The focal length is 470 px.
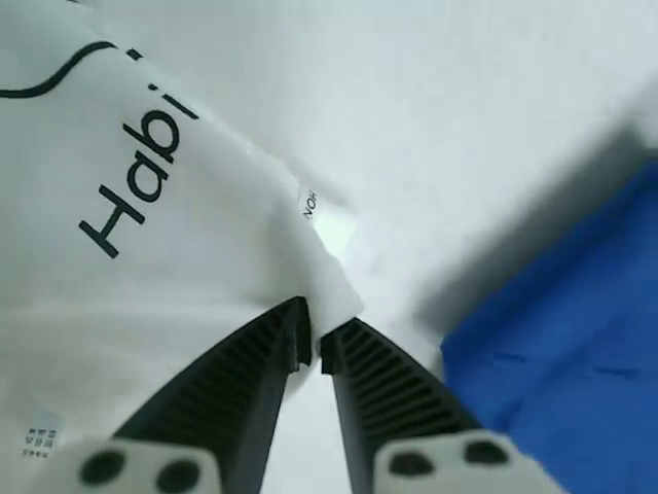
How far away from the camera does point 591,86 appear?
174 millimetres

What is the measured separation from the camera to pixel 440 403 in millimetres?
81

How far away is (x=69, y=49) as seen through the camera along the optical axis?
0.14 meters

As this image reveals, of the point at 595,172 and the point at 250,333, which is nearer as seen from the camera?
the point at 250,333

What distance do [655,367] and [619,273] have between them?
0.04 metres

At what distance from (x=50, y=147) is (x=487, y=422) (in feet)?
0.58

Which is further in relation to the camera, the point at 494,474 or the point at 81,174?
the point at 81,174

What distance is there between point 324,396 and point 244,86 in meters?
0.14

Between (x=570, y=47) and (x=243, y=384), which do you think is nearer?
(x=243, y=384)

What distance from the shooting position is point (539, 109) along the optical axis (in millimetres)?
176

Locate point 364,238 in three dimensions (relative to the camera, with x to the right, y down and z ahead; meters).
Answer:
(0.017, -0.001, 0.192)

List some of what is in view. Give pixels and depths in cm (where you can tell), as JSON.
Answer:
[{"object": "blue shirt", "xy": [555, 340], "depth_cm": 16.6}, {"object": "white shirt", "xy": [154, 287]}]

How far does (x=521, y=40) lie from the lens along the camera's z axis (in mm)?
168

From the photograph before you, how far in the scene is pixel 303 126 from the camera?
6.97 inches

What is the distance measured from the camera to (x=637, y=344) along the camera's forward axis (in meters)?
0.17

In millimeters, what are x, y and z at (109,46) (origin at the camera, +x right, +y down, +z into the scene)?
(-67, -61, 146)

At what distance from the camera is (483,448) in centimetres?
6.8

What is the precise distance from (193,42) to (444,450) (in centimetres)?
15.6
